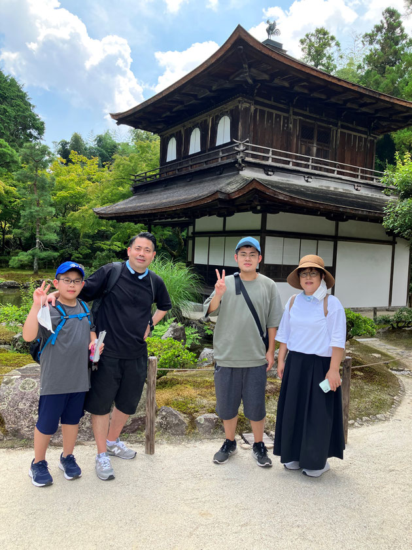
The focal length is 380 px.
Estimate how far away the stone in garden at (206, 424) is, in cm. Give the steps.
Endpoints: (195, 425), (221, 425)
Real size: about 26.8 cm
Size in pixels = 221 - 195 = 26 px
Distance = focal length * real size / size in pixels = 380 * 26.8 / 26 = 391.7 cm
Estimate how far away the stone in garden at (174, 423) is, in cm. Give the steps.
Endpoints: (156, 422), (187, 422)
Real size: about 32.6 cm
Size in pixels = 187 - 156 = 31 px
Distance = focal length * real size / size in pixels = 380 * 32.6 / 31 = 399.6 cm
